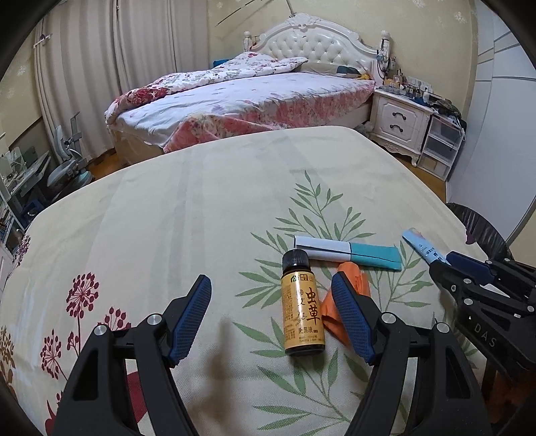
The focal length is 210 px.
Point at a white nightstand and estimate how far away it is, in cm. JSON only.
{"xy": [399, 117], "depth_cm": 129.9}
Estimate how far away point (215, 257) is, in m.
0.165
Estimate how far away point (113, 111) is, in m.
0.904
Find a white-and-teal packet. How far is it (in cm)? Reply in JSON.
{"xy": [348, 253], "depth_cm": 15.1}
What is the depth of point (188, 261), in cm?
16.2
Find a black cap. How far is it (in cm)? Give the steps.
Location: (296, 259)
Endpoints: (282, 262), (308, 258)
Size in pixels = sqrt((308 - 282)**2 + (262 - 258)**2) = 26 px
Physical size ~ 1.8 cm
Depth = focal length * physical size / size in pixels = 210 * 1.8 / 26 = 14.5 cm
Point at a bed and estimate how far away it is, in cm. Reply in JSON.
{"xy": [241, 97], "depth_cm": 61.4}
